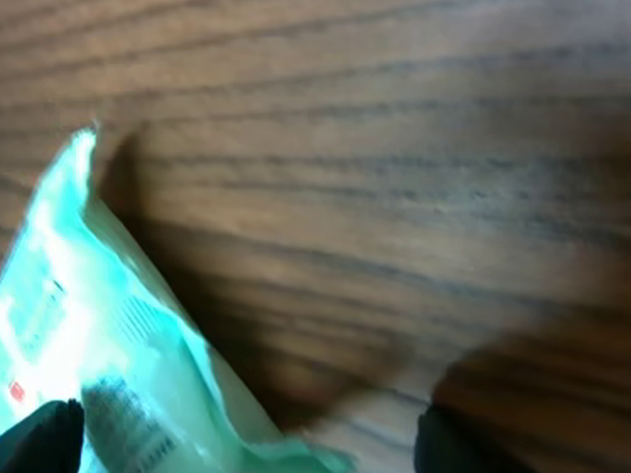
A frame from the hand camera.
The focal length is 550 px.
Prompt: Estimate how much forward motion is left before the fingertips draw level with the green packet.
A: 9.6 centimetres B: 1.2 centimetres C: 4.8 centimetres D: 2.4 centimetres
Response: B

Prompt: In which lateral direction, left or right, does the green packet sit relative to the gripper?
A: left B: right
Response: A

